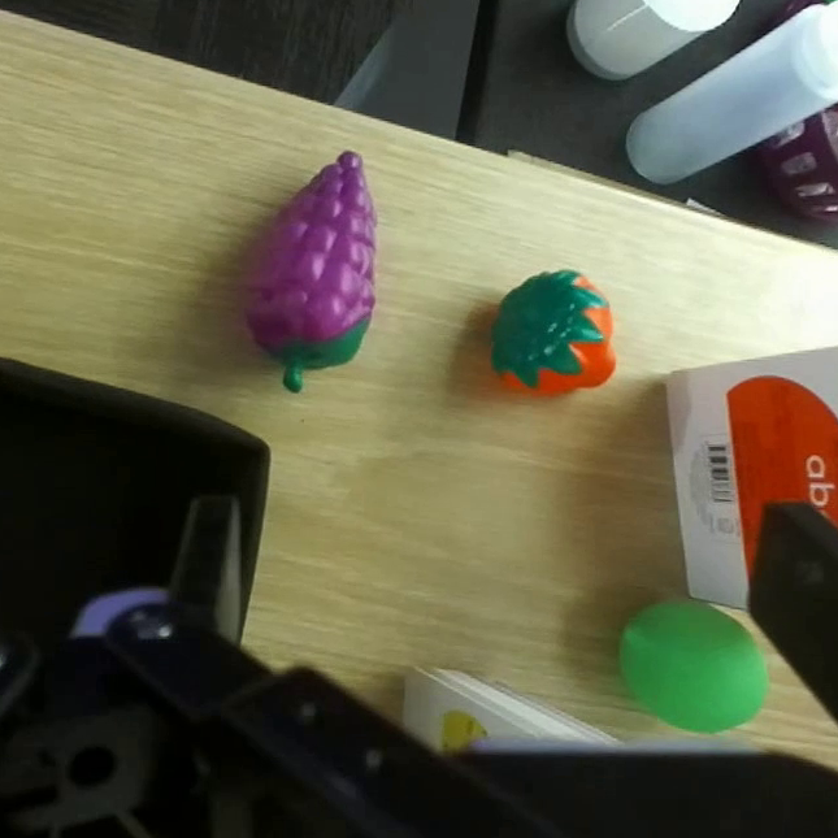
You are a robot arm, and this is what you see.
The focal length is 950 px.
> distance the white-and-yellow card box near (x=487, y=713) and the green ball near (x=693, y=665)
Approx. 4.0 in.
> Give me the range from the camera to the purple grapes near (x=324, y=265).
Approx. 12.1 in.
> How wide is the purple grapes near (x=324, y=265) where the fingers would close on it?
Approx. 1.6 in.
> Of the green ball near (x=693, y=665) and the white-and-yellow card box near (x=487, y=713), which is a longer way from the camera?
The green ball.
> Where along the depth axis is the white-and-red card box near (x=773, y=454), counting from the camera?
Approx. 13.1 in.
